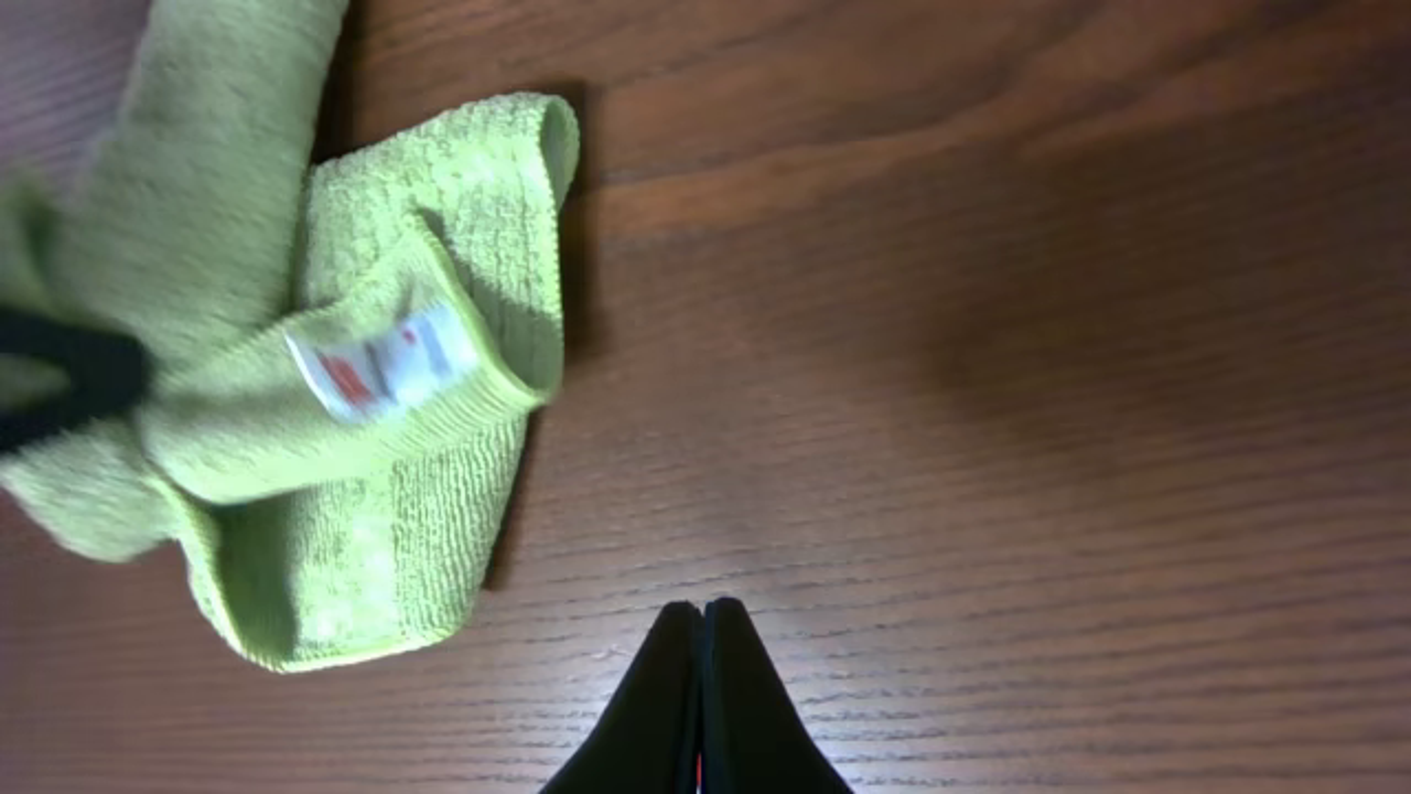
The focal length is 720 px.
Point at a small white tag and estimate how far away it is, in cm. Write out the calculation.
Position in the image: (375, 376)
Edges: (379, 336), (395, 411)
Size in pixels = sqrt((395 - 379)^2 + (411 - 336)^2) = 77 px
Real size: about 1.9 cm
Distance from the camera = focal length * real size / size in pixels = 720 * 1.9 / 77 = 17.8 cm
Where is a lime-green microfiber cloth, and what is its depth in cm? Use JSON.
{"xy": [256, 261], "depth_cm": 18.7}
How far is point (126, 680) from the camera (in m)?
0.236
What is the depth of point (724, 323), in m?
0.183
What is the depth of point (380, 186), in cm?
19.2
